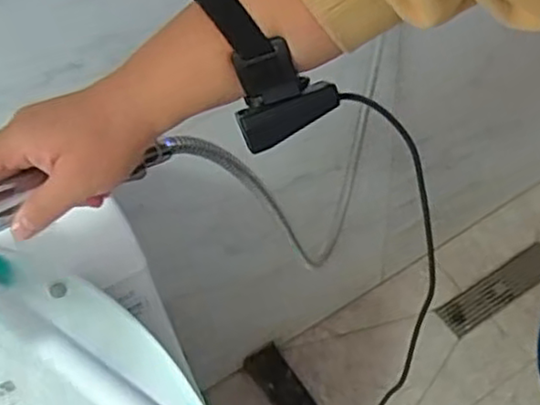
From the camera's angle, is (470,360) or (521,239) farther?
(521,239)

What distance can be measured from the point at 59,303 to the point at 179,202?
29.7cm

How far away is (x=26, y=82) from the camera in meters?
0.666

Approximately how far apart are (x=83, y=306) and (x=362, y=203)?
65.4cm

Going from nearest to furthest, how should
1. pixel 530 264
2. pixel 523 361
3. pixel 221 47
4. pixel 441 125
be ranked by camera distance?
pixel 221 47
pixel 441 125
pixel 523 361
pixel 530 264

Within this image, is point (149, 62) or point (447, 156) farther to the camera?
point (447, 156)

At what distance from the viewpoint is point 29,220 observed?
0.430m

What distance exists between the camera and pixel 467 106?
3.854 feet

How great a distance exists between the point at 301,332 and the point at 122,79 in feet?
3.226

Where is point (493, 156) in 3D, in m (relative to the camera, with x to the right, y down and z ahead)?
(0.439, -0.091, 1.328)

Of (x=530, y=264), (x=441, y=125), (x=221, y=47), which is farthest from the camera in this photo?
(x=530, y=264)

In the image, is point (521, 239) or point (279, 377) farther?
point (521, 239)

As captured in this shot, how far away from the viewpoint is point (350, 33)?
1.364 ft

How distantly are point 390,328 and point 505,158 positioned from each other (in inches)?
16.23

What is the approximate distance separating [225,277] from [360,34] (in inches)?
27.38

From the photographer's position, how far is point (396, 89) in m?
1.044

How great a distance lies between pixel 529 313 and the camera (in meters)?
1.346

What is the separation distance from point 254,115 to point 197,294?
2.186 feet

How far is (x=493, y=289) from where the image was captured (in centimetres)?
139.6

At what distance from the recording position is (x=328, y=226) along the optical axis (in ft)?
3.668

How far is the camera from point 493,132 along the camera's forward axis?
1272 millimetres

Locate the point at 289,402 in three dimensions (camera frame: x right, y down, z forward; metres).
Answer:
(0.035, 0.359, 1.225)

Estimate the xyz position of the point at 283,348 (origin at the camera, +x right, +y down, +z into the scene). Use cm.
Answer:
(2.6, 28.3, 132.1)
